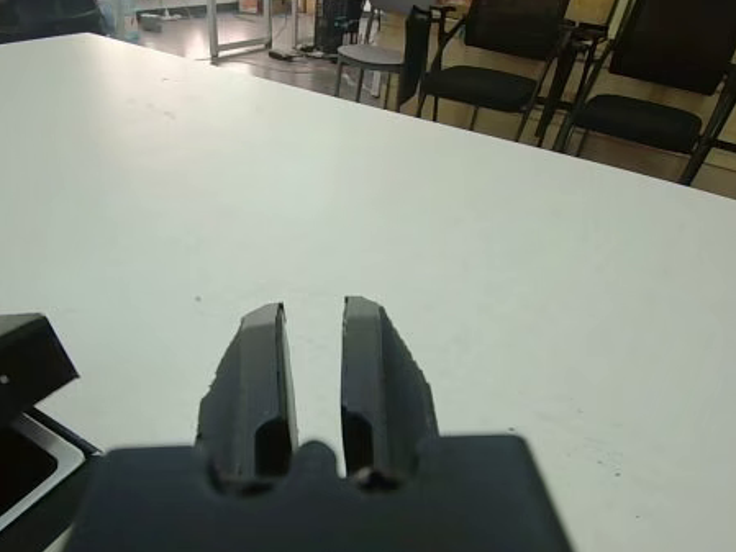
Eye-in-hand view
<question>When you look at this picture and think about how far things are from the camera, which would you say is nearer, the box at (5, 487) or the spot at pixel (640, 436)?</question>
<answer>box at (5, 487)</answer>
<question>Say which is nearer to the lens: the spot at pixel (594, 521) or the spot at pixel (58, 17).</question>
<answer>spot at pixel (594, 521)</answer>
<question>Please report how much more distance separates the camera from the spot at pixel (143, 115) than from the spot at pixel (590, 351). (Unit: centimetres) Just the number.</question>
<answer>24.9</answer>
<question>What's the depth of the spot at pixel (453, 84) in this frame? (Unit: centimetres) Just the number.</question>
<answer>223.0</answer>
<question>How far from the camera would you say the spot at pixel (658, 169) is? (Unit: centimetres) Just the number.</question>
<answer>226.8</answer>
